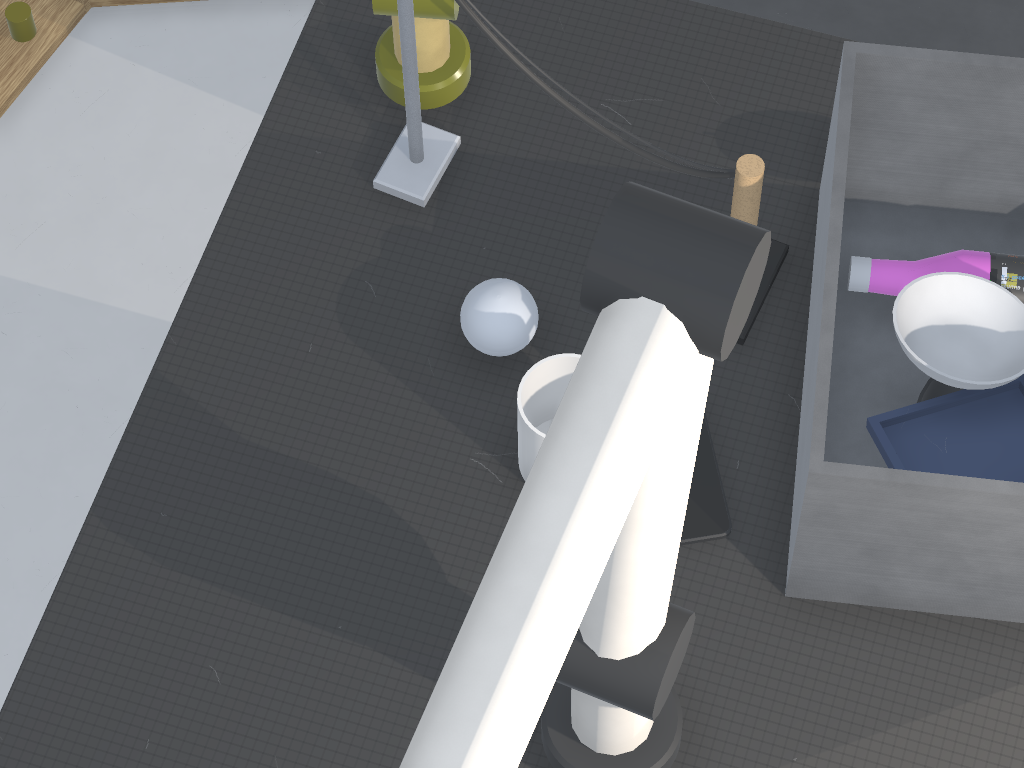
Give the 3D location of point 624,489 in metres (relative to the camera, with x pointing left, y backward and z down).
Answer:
(-0.067, -1.560, 0.063)

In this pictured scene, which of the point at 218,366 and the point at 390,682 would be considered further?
the point at 218,366

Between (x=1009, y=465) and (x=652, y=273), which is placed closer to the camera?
(x=652, y=273)

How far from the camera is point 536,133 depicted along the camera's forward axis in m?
2.37

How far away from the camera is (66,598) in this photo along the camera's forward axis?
2145mm

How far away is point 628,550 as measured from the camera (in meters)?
1.78

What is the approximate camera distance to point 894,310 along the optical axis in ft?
7.07

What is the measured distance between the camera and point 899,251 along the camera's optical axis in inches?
90.42

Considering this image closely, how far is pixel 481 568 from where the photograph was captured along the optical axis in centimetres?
215.4

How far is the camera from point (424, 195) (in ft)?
7.60

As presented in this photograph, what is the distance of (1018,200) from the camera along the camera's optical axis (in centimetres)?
228.9

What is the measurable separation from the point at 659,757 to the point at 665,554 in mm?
297

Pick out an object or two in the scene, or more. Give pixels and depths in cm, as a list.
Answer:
- ball (499, 317): 219.9 cm

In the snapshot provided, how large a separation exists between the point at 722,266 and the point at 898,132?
719 mm

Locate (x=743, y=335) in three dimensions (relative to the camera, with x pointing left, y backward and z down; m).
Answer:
(-0.198, -2.243, -0.042)

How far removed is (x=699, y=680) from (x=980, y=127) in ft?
1.72

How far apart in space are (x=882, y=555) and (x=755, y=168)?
32.9 centimetres

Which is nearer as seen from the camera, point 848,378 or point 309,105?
point 848,378
